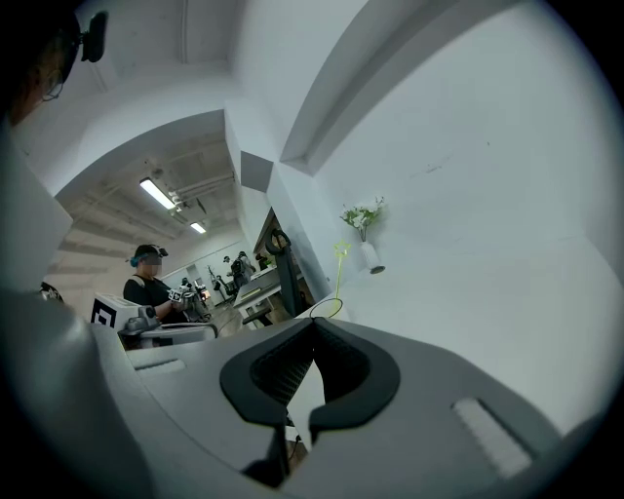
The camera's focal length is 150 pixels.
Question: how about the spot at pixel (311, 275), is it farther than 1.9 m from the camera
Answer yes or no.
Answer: no

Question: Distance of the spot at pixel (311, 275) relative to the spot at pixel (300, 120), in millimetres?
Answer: 850

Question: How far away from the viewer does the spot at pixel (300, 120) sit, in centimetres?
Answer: 50.2

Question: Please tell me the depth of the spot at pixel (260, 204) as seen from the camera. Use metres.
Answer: 1.589

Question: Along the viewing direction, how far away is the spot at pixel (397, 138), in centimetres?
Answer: 36.9

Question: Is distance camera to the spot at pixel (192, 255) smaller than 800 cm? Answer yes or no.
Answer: yes

